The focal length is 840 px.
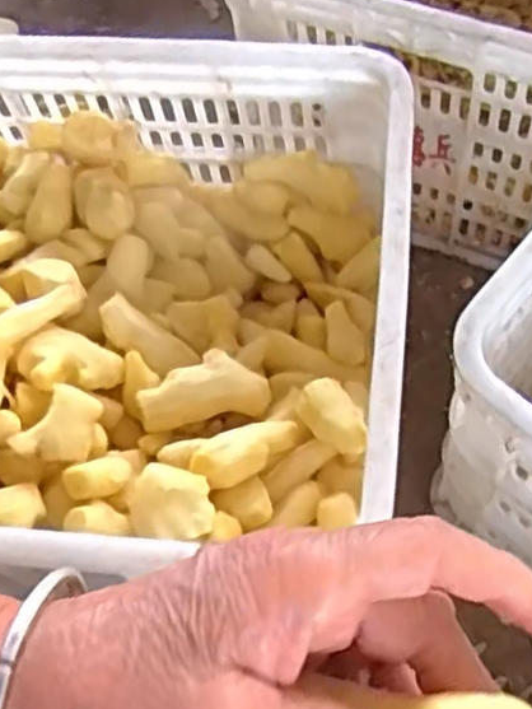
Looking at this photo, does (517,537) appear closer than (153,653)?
No

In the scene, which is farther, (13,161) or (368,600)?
(13,161)

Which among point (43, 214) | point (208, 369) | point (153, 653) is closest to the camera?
point (153, 653)

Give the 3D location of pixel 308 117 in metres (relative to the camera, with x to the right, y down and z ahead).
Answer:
(0.032, -0.176, 0.613)

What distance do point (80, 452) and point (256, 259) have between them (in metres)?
0.23

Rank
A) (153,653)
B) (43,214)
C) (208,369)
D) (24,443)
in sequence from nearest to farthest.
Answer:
(153,653)
(24,443)
(208,369)
(43,214)

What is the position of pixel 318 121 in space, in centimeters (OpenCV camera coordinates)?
(3.9, -17.4, 61.5)

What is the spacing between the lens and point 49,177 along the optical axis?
621mm

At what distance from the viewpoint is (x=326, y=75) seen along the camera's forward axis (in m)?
0.57

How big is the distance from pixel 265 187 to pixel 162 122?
93mm

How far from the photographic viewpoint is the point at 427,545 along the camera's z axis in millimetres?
236

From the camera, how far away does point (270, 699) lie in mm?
222

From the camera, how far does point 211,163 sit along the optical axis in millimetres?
677

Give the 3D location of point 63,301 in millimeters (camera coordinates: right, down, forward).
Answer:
(-129, -35, 545)

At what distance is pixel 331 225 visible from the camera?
65.1 cm

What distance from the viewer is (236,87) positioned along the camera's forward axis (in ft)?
1.94

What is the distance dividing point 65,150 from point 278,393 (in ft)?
0.80

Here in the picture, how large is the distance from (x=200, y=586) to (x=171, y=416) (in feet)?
1.07

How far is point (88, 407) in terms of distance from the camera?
1.689 feet

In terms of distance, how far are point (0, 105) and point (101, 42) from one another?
0.11 metres

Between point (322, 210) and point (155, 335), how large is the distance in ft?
0.55

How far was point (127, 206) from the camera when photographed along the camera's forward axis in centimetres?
59.6
